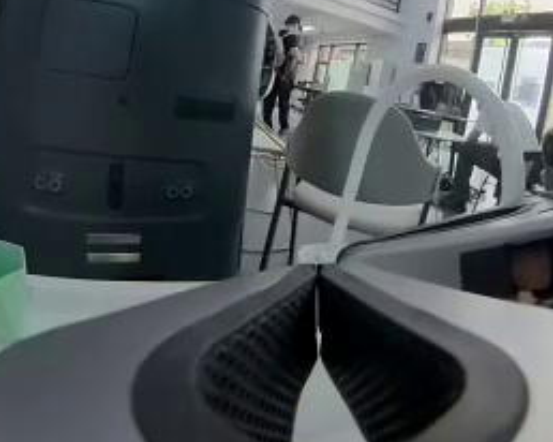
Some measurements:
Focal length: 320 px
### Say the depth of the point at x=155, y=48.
It's roughly 0.472 metres from the lens.

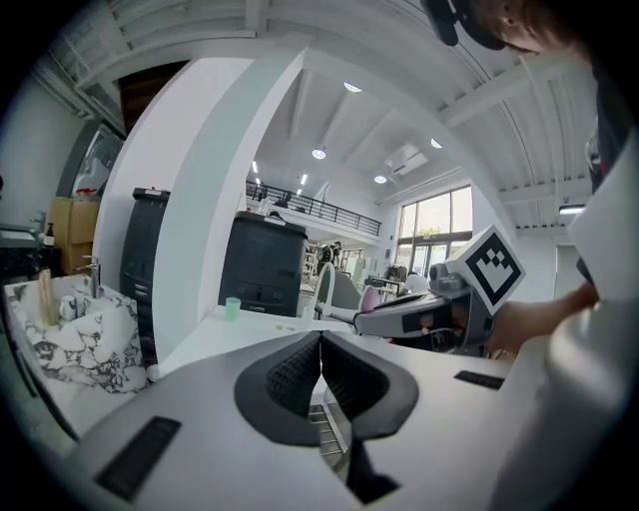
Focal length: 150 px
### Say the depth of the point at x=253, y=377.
It's roughly 0.048 metres from the lens.

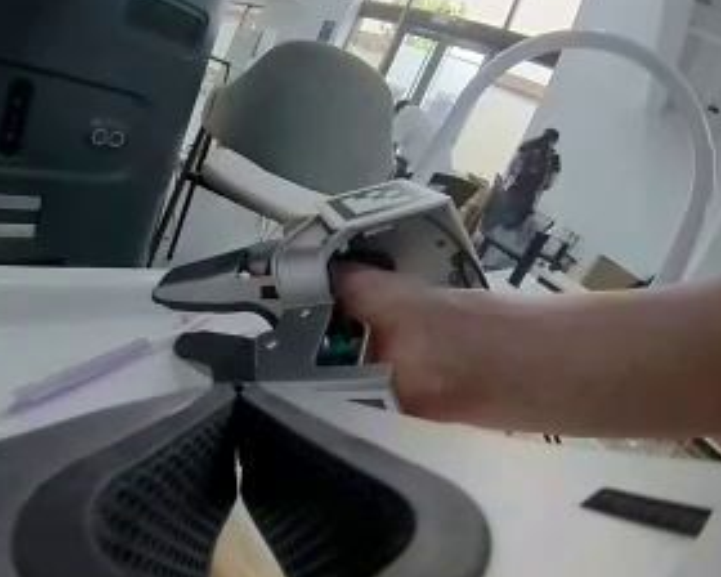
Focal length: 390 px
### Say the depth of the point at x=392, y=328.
It's roughly 0.177 metres from the lens.

